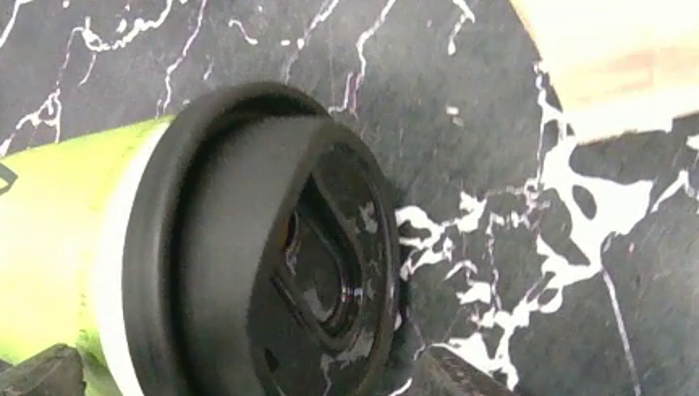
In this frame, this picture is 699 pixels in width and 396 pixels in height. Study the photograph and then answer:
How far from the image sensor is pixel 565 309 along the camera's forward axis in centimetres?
18.1

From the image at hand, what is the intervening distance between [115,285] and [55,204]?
3.5cm

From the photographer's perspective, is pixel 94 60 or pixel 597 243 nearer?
pixel 597 243

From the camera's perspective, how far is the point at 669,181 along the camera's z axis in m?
0.177

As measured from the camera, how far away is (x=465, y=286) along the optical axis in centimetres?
19.2

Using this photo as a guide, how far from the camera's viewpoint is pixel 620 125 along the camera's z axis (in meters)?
0.181

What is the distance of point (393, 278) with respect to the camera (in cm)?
18.6

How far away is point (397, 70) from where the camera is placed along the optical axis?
209 mm

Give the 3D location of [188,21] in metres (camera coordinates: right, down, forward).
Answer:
(-0.055, -0.060, 0.242)

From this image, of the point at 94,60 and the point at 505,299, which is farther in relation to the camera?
the point at 94,60

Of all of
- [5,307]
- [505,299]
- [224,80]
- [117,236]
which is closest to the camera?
[117,236]

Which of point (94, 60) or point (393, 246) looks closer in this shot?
point (393, 246)

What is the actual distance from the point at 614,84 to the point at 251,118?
0.078m

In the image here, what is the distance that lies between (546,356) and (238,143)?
0.312 feet

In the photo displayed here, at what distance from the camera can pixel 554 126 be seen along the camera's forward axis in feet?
0.622

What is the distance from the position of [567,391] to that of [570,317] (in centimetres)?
1.9

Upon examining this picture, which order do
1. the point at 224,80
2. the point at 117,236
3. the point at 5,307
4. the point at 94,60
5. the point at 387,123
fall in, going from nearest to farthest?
the point at 117,236, the point at 5,307, the point at 387,123, the point at 224,80, the point at 94,60

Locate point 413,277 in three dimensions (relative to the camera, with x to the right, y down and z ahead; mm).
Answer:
(17, 22, 197)

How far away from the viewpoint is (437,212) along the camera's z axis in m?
0.198

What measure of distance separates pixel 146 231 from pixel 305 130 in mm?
40

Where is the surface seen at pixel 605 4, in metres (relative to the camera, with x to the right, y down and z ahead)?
(0.042, -0.032, 0.124)

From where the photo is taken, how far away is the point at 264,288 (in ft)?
0.450
